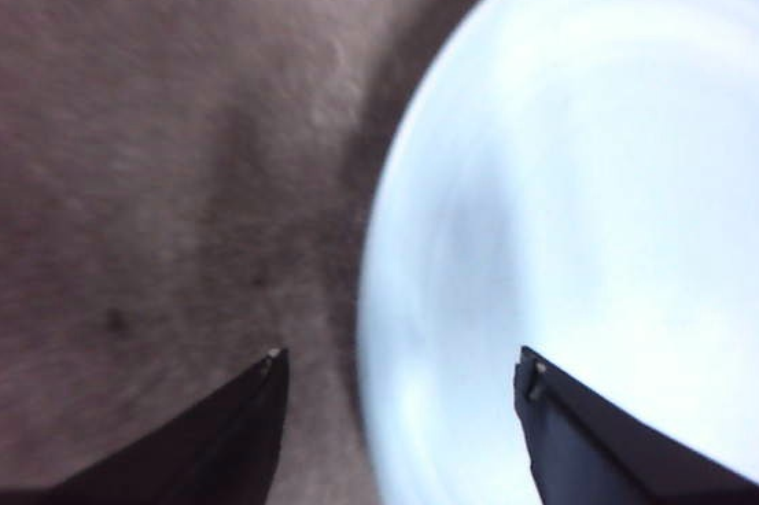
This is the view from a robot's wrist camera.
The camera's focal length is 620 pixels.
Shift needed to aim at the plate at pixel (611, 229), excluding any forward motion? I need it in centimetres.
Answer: 5.6 cm to the right and 1.6 cm up, roughly.
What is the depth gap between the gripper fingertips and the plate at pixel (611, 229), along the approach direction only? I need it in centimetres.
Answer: Around 4.5 cm forward.
